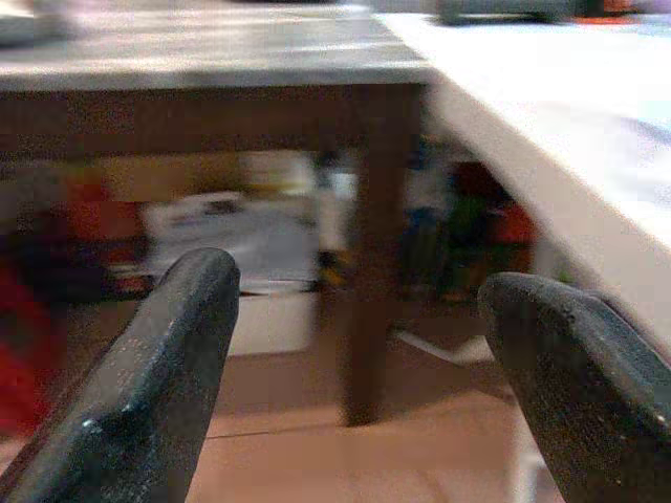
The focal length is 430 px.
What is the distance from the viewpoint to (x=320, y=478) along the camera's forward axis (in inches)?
31.30

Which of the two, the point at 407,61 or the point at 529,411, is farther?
the point at 407,61

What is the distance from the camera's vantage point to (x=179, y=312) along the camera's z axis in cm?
7.0

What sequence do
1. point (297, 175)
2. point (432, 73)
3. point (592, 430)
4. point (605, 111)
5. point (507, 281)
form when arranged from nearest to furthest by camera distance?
point (592, 430) < point (507, 281) < point (605, 111) < point (432, 73) < point (297, 175)

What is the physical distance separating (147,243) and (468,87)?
0.91 meters

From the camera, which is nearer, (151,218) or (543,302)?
(543,302)

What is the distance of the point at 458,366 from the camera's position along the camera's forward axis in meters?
0.97

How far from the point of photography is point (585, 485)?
2.71 inches

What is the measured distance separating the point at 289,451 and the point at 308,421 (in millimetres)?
68

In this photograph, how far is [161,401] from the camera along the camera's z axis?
0.06m

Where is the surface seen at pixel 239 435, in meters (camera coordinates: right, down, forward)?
(-0.200, 0.373, 0.849)

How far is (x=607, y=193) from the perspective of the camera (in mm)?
219

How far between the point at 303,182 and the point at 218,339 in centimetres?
99.0

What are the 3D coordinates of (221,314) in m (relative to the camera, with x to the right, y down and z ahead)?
(-0.024, 0.013, 0.087)

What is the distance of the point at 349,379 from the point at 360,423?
0.499ft

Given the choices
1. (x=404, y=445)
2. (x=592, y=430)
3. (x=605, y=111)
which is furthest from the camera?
(x=404, y=445)

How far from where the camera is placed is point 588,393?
6.7 centimetres

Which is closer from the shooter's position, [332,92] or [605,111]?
[605,111]

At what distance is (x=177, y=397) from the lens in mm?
65

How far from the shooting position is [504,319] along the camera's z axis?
9.3cm

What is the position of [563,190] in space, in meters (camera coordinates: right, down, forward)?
(0.132, -0.035, 0.249)

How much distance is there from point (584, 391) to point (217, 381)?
67 mm

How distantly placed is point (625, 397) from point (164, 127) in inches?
17.10
